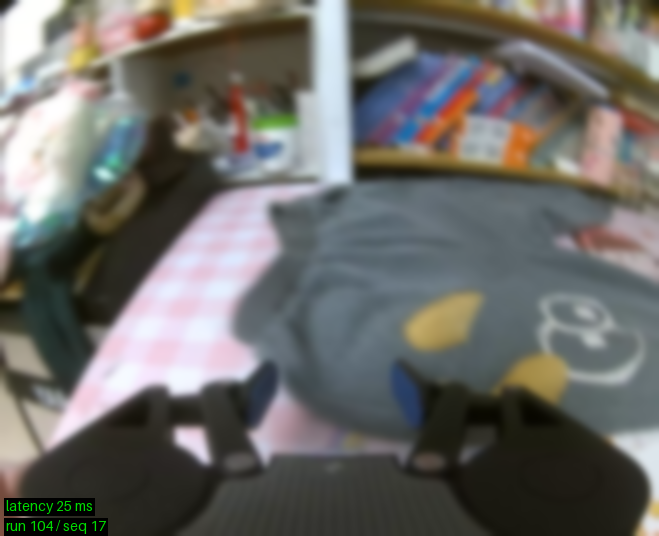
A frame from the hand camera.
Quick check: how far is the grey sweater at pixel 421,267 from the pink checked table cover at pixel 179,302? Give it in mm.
around 205 millimetres
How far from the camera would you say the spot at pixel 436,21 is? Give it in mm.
around 441 millimetres
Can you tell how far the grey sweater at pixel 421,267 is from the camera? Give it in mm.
around 246 millimetres
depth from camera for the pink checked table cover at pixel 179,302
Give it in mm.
around 257 millimetres
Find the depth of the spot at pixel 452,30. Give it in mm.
around 449 millimetres
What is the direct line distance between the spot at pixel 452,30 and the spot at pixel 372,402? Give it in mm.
around 630 millimetres
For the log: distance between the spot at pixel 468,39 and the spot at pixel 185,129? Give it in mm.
around 585 millimetres
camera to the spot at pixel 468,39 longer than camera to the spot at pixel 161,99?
no
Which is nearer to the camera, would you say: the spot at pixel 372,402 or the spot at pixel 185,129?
the spot at pixel 372,402
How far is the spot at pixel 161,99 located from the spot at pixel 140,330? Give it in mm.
around 641 millimetres
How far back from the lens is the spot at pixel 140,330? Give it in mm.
around 226 millimetres
